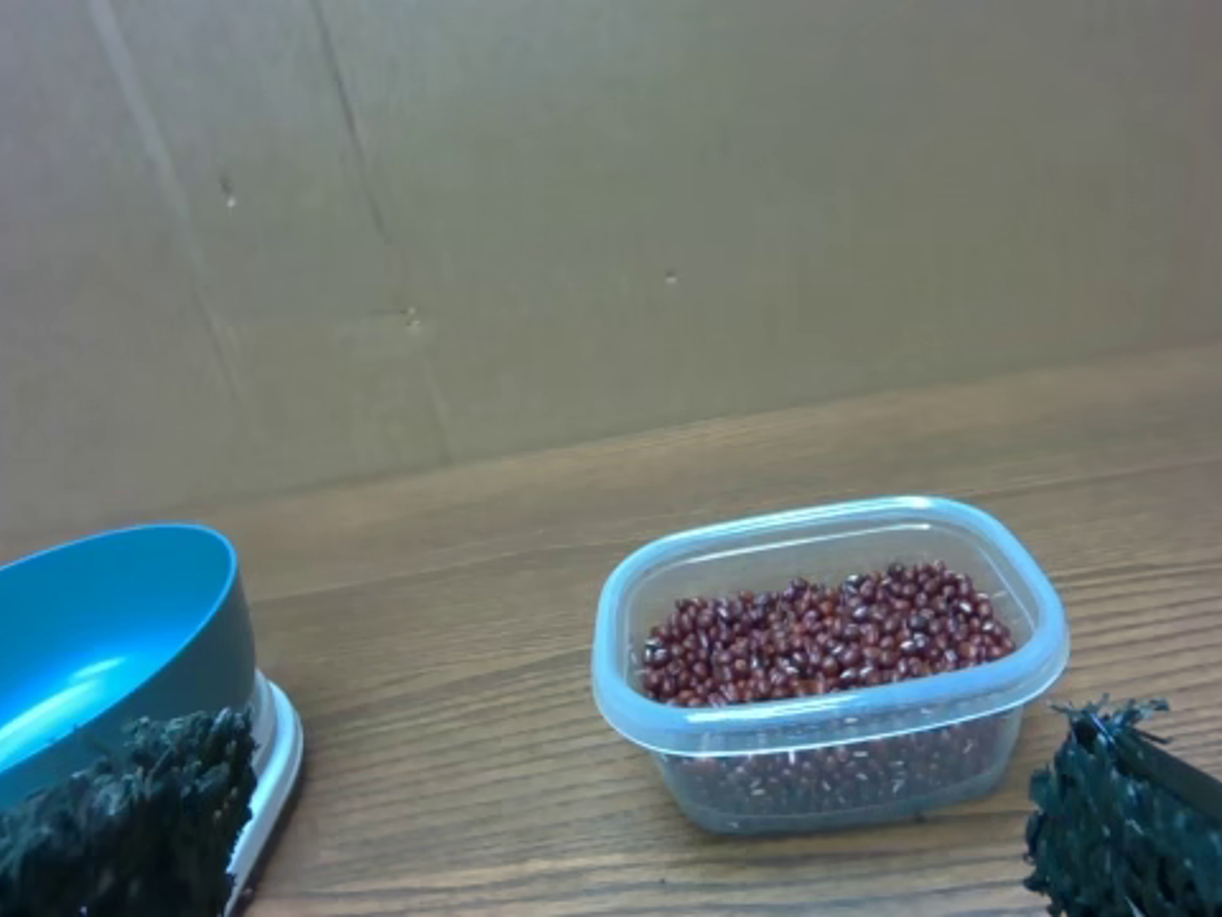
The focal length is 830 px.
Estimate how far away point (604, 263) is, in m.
0.596
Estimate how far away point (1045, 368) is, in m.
0.624
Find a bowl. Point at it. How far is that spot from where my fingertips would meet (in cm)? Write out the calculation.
Where the fingertips would meet: pixel (655, 758), depth ≈ 9.5 cm
Bowl: pixel (864, 755), depth ≈ 26.3 cm
Ahead = object depth - fingertip depth = 26.3 - 9.5 = 16.8 cm
Right of the fingertips ≈ 6.6 cm
Down from the fingertips ≈ 6.1 cm
Distance = √(ahead² + right² + down²) = √(16.8² + 6.6² + 6.1²) = 19.1 cm
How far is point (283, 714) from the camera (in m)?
0.370
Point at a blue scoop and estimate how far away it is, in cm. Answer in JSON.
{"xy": [90, 638], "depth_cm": 38.2}
